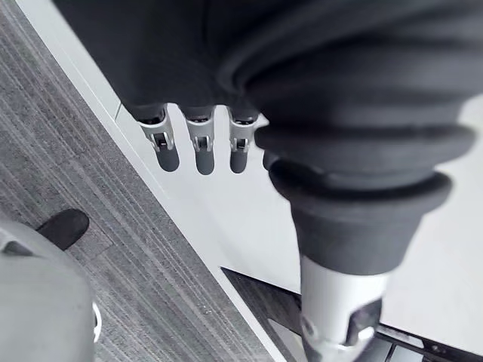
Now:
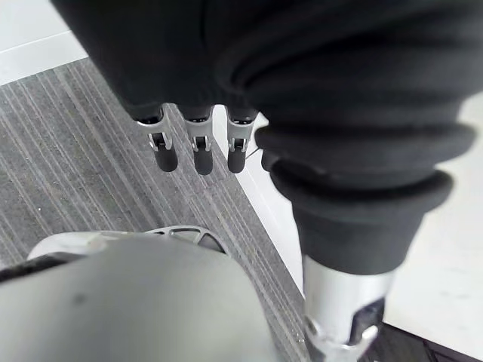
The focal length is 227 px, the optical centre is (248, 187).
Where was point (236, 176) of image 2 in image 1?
[114, 142]
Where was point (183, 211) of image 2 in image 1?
[39, 186]
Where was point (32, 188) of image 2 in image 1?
out of view
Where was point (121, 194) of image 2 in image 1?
out of view
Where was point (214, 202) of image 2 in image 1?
[85, 174]
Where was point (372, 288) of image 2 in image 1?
on the gripper
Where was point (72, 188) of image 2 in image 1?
out of view
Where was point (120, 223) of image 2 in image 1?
out of view
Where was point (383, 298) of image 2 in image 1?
on the gripper
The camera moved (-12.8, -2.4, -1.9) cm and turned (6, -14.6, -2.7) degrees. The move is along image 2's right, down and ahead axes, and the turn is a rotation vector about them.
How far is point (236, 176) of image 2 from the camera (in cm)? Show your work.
In image 1: (114, 142)
Lens distortion: small
With the camera's turn undone = (114, 142) rotated by (-6, 14.6, 2.7) degrees = (186, 165)
Shift in x = 186 − 236 = -50 px
Pixels from centre = 186 − 248 = -62 px
Depth = (focal length × move right − pixels from centre × move ahead) ÷ shift = (227 × (-12.8) − (-62) × (-1.9)) ÷ (-50) = (-2905.6 − 117.8) ÷ (-50) = -3023.4 ÷ (-50) = 60.5 cm
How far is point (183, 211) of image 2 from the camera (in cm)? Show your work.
In image 1: (39, 186)
Lens distortion: small
With the camera's turn undone = (39, 186) rotated by (-6, 14.6, 2.7) degrees = (126, 201)
Shift in x = 126 − 183 = -57 px
Pixels from centre = 126 − 248 = -122 px
Depth = (focal length × move right − pixels from centre × move ahead) ÷ shift = (227 × (-12.8) − (-122) × (-1.9)) ÷ (-57) = (-2905.6 − 231.8) ÷ (-57) = -3137.4 ÷ (-57) = 55.0 cm
